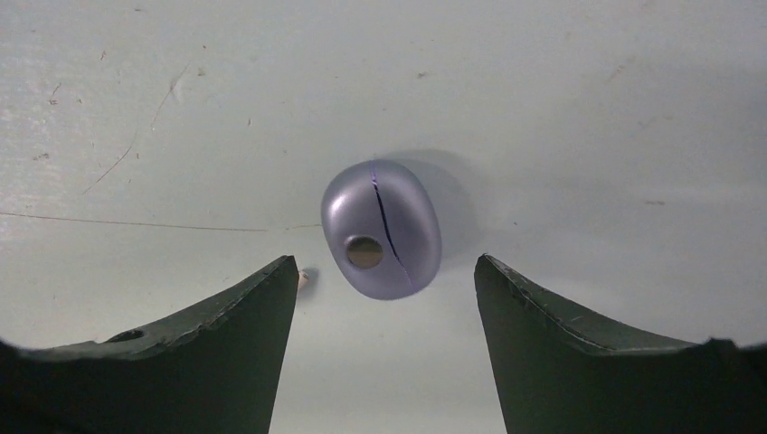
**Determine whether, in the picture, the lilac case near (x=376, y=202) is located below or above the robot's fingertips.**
above

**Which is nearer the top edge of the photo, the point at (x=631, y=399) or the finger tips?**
the finger tips

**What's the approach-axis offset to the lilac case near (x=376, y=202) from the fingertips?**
2.3 cm

